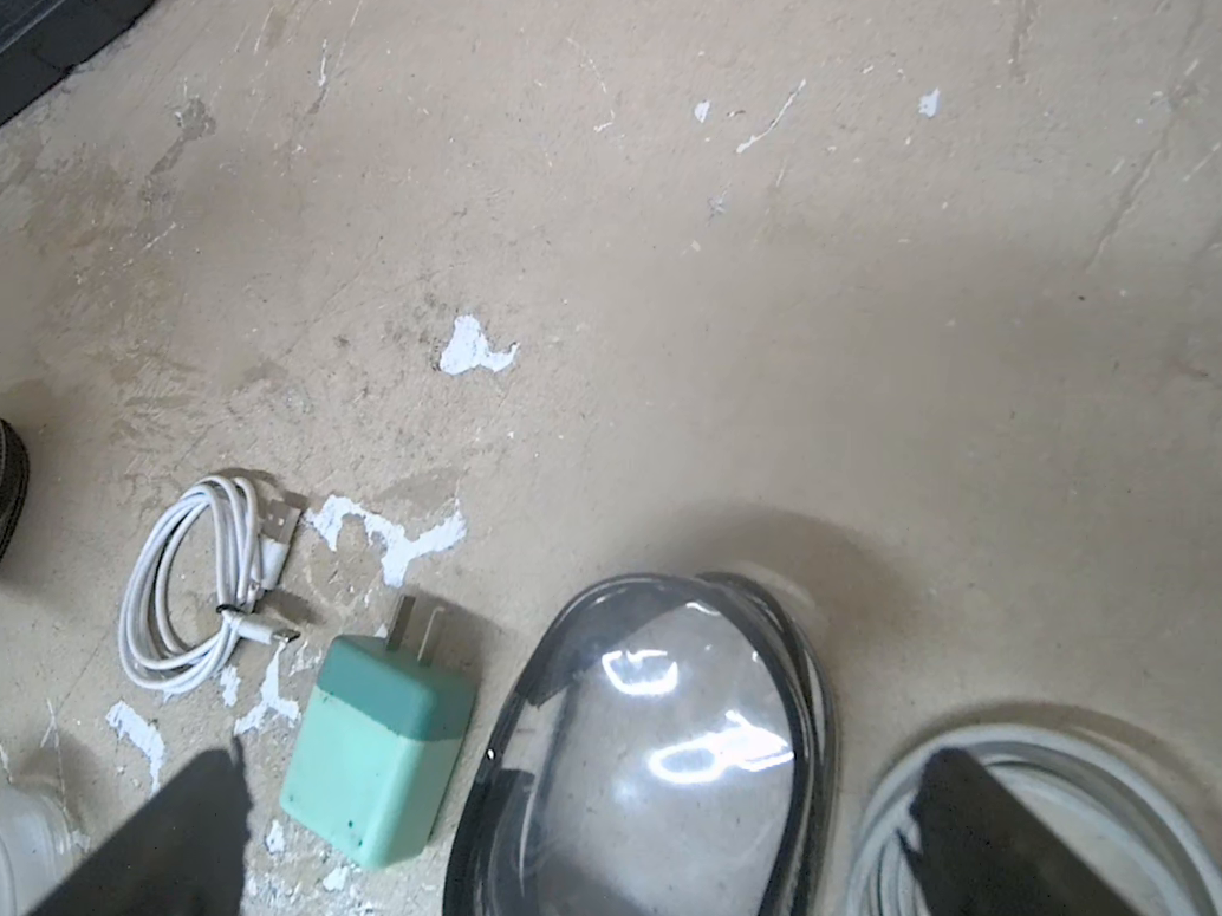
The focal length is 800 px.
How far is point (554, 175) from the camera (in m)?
0.291
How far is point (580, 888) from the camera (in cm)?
20.1
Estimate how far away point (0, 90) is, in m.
0.465
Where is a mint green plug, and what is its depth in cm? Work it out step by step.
Pixel: (387, 713)
Opposite edges: (300, 728), (449, 781)
Size in pixels = sqrt((449 - 300)**2 + (781 - 728)**2) = 158 px
Real size ~ 4.5 cm
Depth = focal length * real size / size in pixels = 800 * 4.5 / 158 = 22.8 cm
